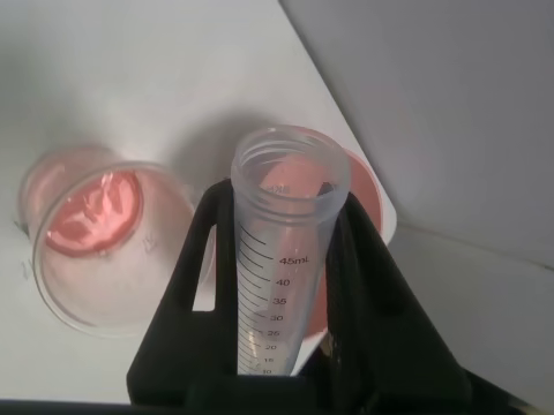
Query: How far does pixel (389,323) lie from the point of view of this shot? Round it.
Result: Roughly 3 inches
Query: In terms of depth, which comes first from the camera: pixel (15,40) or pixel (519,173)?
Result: Pixel (15,40)
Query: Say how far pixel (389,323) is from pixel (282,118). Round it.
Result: Roughly 10 inches
